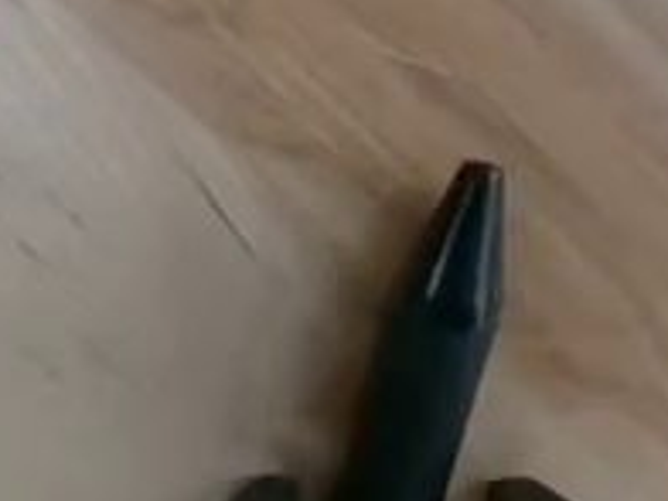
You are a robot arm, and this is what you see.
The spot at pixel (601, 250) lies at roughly 4.0 in from the camera.
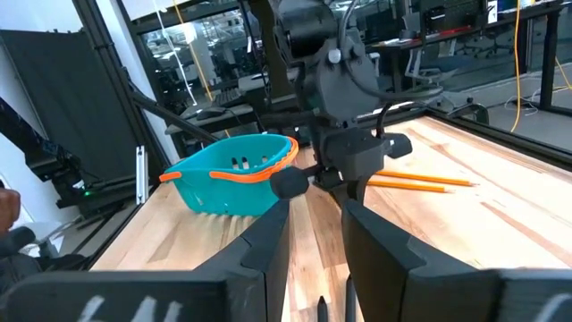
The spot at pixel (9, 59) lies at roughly 66.1 in from the camera.
